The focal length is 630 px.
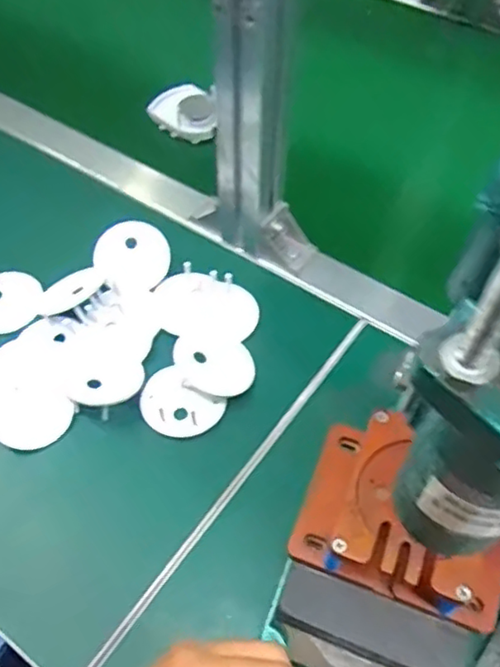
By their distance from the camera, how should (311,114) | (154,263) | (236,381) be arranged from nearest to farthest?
1. (236,381)
2. (154,263)
3. (311,114)

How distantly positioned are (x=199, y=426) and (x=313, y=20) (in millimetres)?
495

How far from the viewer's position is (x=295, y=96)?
786mm

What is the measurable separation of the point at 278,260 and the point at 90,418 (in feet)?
0.68

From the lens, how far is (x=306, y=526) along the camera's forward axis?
0.35 meters

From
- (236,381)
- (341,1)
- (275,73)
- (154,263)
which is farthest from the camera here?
(341,1)

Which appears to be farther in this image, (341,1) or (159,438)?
(341,1)

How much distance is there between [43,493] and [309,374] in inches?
8.50

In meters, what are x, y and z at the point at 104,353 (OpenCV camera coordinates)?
(-0.116, 0.017, 0.490)

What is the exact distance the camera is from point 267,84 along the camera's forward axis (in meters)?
0.43

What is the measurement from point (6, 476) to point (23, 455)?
0.02 m

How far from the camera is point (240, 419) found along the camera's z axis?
0.46m

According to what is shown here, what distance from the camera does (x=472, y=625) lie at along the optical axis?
31.9cm

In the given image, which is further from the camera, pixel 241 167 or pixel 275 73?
pixel 241 167

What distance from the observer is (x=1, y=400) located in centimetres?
46.6

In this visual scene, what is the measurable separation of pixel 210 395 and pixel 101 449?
0.293 feet

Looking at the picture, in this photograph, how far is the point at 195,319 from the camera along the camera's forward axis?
497 mm

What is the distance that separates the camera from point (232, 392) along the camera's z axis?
466 millimetres

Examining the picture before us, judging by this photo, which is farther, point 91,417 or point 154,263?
point 154,263

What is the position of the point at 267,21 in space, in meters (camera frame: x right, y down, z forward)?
(0.009, -0.185, 0.393)

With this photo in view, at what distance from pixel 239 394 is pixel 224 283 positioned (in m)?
0.10

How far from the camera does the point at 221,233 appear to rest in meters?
0.54

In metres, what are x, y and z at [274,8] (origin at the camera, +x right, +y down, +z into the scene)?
(0.014, -0.191, 0.391)
